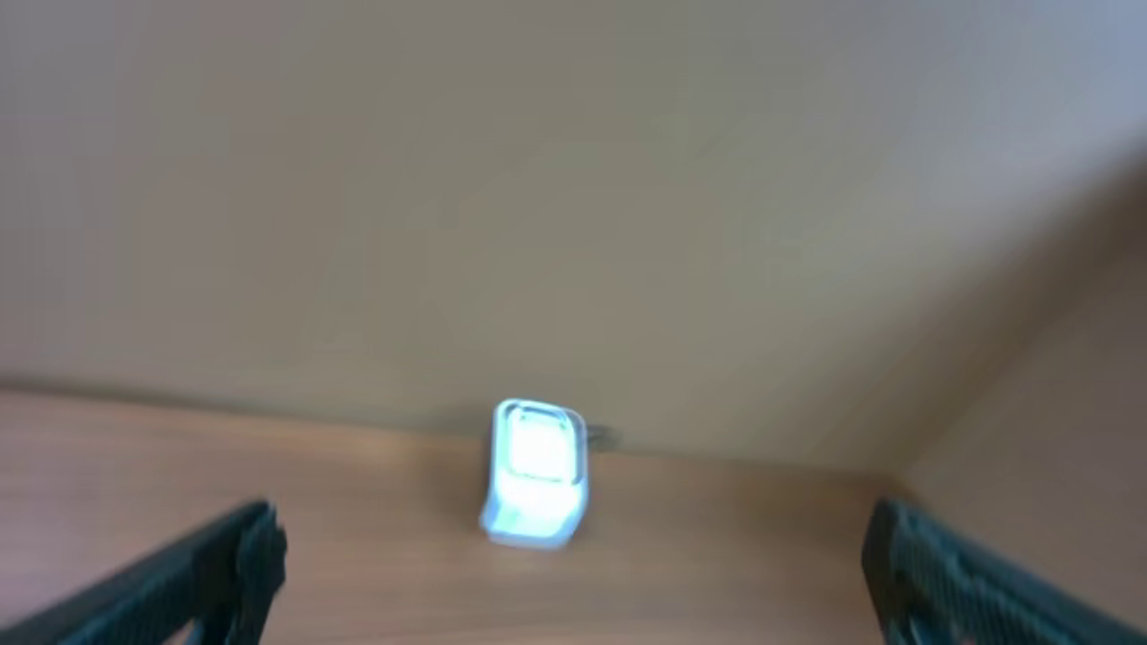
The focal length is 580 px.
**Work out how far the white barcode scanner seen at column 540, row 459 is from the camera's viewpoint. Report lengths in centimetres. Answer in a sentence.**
The depth of the white barcode scanner seen at column 540, row 459 is 60.7 cm.

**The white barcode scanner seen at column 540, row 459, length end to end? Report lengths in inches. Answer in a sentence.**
The longest side of the white barcode scanner seen at column 540, row 459 is approximately 6.0 in.

